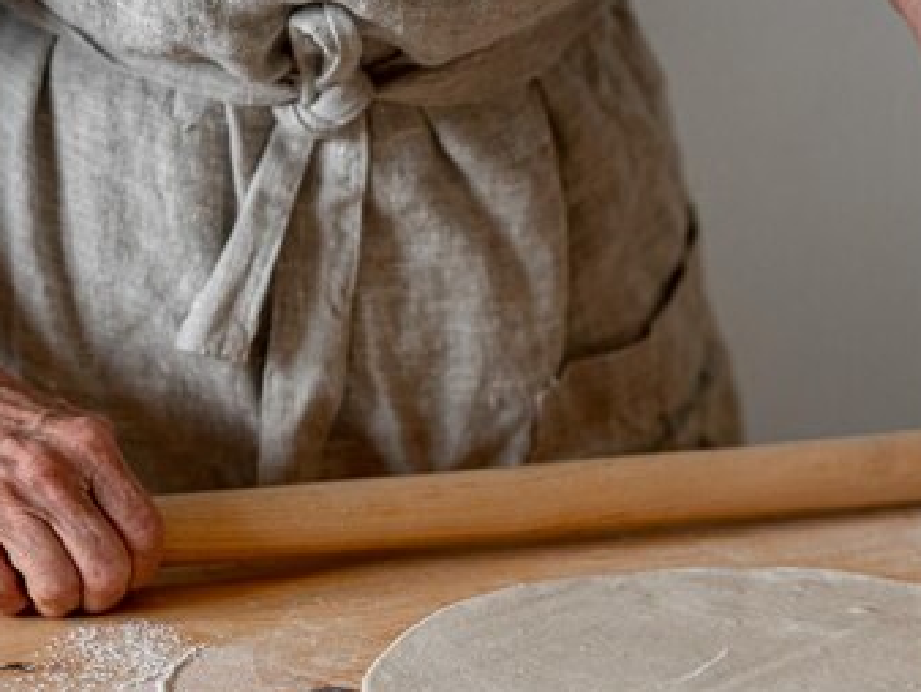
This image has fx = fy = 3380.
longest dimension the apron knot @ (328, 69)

0.06 m

